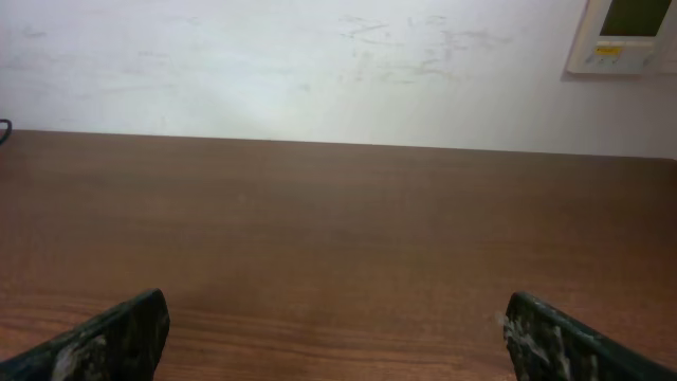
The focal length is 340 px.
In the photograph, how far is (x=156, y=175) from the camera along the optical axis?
1.681 feet

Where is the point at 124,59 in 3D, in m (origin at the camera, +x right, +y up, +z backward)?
(-0.358, 0.219, -0.576)

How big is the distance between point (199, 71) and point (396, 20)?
1.095 feet

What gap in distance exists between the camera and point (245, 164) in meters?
0.550

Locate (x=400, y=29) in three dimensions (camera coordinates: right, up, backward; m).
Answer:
(0.101, 0.248, -0.530)

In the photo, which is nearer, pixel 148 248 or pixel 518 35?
pixel 148 248

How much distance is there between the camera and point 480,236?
1.314 ft

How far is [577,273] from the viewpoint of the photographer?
35.0cm

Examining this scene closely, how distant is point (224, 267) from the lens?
1.143 feet

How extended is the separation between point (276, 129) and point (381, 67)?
0.213m

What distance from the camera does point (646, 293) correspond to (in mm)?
329

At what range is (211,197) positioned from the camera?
46.2cm

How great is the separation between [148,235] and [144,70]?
0.341 meters

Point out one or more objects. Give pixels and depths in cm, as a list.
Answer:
- white wall (316, 64): 56.2 cm
- small wall panel (629, 31): 50.6 cm

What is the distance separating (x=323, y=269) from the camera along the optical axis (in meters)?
0.348

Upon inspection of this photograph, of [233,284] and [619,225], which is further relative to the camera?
[619,225]

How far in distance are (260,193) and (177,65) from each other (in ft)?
0.951

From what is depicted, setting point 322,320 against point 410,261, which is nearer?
point 322,320
